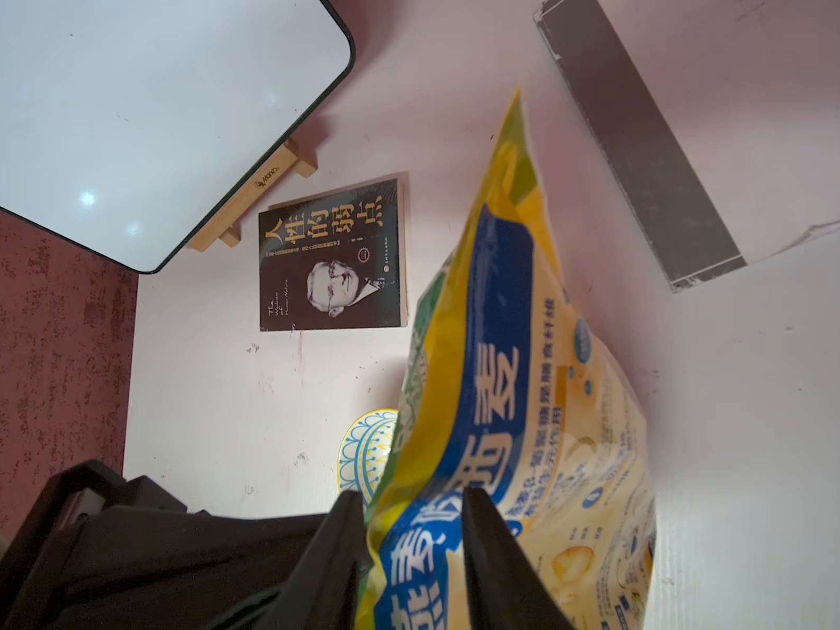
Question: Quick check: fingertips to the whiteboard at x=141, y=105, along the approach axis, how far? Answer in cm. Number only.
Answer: 33.1

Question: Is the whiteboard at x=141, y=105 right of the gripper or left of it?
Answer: left

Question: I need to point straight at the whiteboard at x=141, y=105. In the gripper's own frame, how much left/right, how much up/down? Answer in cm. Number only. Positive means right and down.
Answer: (-26.7, -9.9)

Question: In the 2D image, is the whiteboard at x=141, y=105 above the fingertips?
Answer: yes

